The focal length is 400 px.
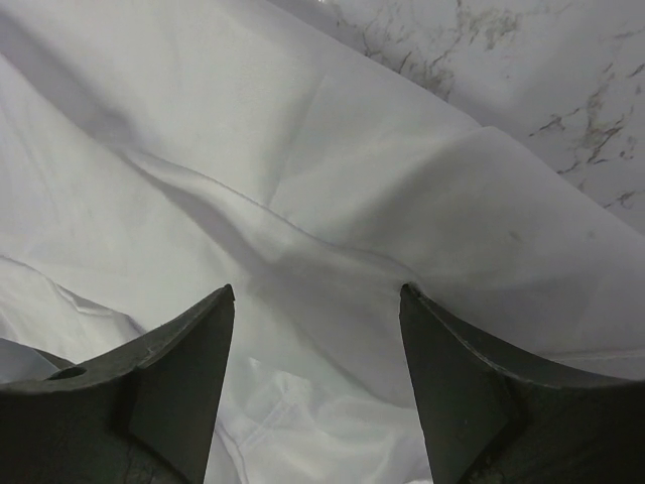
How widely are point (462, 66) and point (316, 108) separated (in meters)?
0.042

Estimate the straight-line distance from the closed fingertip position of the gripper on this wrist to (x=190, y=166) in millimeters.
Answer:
74

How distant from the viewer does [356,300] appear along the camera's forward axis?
0.157 metres

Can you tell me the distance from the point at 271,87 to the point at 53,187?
173 mm

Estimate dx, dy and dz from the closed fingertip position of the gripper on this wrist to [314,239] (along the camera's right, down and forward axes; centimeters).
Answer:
(0.0, -2.2, -0.3)

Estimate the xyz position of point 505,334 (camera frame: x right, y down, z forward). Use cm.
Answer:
(6.0, 3.0, 12.8)

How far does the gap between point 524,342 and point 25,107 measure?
0.244 m

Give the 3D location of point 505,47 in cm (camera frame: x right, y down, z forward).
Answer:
(4.5, -4.7, 9.4)

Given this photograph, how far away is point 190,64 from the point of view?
0.133 metres

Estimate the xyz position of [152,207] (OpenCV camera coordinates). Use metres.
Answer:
(-0.081, -0.017, 0.190)

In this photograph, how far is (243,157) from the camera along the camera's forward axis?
0.143 m

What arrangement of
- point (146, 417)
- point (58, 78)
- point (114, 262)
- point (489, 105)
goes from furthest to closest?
point (114, 262)
point (58, 78)
point (489, 105)
point (146, 417)

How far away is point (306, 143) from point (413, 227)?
4.3 cm

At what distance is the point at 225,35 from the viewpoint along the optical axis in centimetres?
11.9

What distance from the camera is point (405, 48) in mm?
104

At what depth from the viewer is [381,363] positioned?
168 millimetres

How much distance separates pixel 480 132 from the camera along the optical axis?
10.0cm

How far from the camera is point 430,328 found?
11.0cm

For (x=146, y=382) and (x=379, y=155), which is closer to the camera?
(x=146, y=382)

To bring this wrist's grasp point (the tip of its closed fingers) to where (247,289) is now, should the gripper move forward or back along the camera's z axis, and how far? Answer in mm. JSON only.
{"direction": "forward", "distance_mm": 33}

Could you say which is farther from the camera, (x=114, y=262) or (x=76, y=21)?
(x=114, y=262)

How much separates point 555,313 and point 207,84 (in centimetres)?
13.3

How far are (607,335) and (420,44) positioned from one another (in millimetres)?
96

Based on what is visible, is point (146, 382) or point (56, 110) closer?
point (146, 382)

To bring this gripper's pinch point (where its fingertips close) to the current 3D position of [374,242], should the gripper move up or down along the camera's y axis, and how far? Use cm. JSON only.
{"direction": "up", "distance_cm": 2.1}

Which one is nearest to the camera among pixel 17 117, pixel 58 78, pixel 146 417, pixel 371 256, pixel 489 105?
pixel 146 417

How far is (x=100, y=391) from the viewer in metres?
0.061
